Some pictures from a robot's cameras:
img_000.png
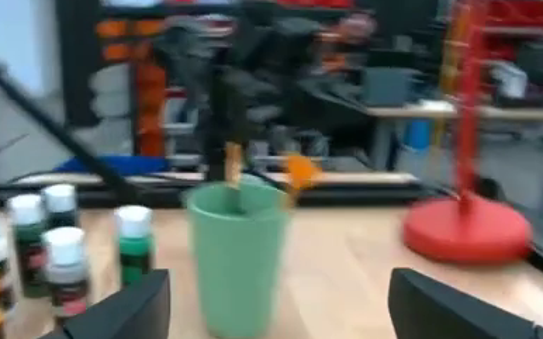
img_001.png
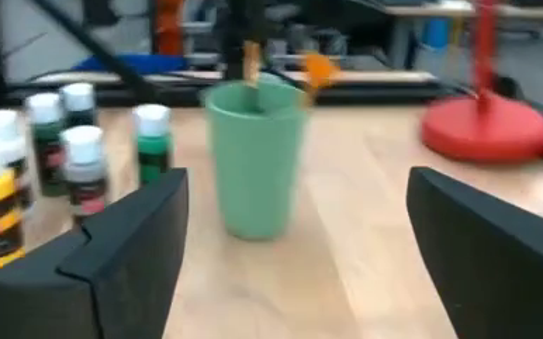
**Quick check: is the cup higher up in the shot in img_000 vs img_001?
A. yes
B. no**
B. no

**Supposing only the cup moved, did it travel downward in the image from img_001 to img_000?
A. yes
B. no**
A. yes

